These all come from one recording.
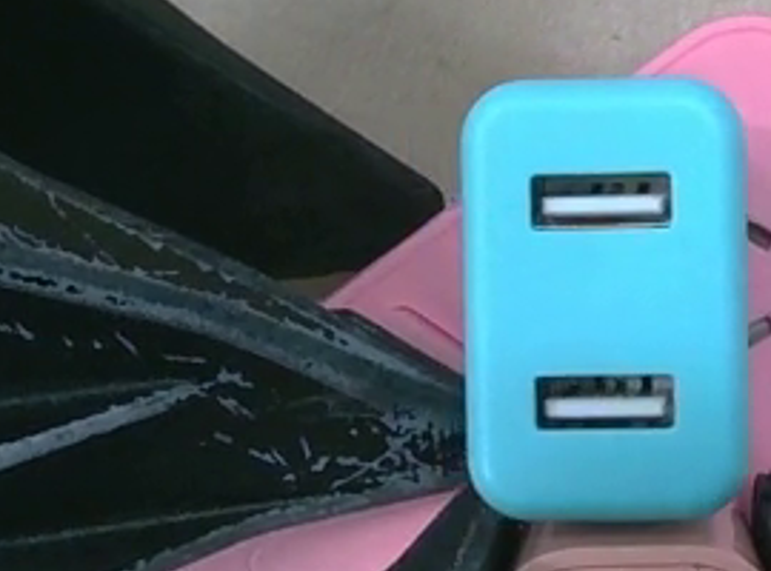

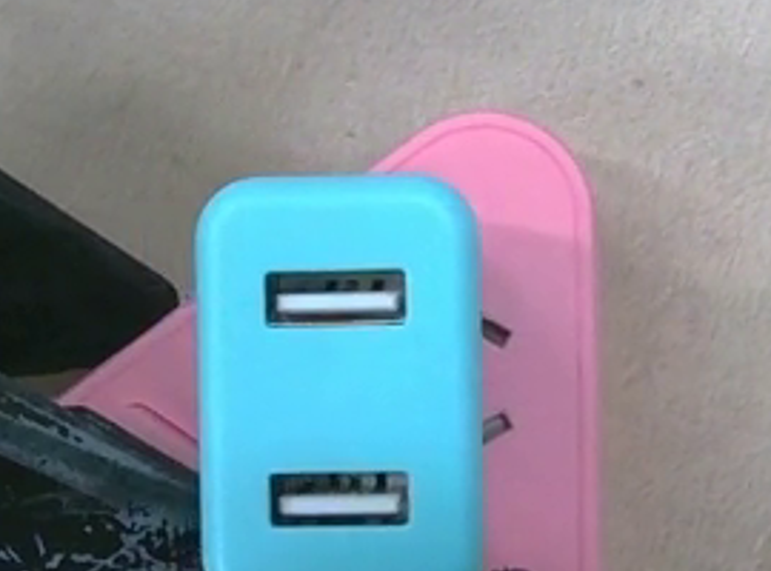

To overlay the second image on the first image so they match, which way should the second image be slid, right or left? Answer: Right.
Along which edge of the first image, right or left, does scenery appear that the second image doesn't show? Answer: Left.
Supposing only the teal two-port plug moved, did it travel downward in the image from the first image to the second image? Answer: Yes.
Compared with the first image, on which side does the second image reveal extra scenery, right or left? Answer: Right.
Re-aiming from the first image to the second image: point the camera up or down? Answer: Up.
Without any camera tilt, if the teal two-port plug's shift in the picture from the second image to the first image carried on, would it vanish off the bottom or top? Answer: Top.
